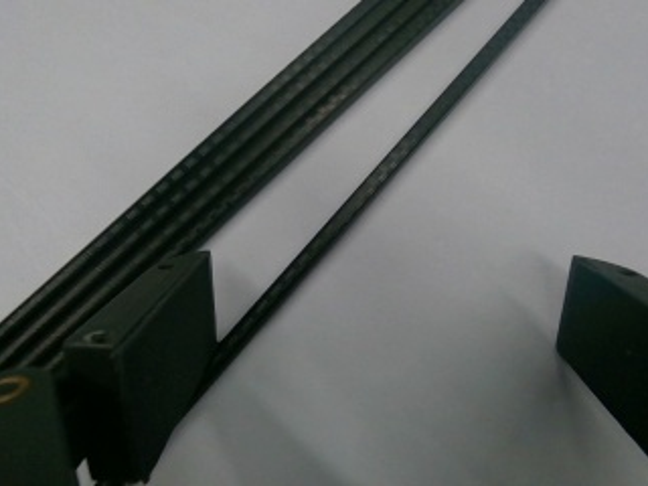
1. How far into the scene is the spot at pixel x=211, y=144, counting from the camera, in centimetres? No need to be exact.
Around 12 cm
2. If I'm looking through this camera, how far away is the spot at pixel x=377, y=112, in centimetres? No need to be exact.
Around 13 cm
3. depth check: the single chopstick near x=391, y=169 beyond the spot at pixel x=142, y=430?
Yes
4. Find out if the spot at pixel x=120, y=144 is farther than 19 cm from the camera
No
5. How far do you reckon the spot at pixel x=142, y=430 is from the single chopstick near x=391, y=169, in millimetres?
Around 87 mm
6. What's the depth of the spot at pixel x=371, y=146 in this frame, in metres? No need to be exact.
Around 0.12 m
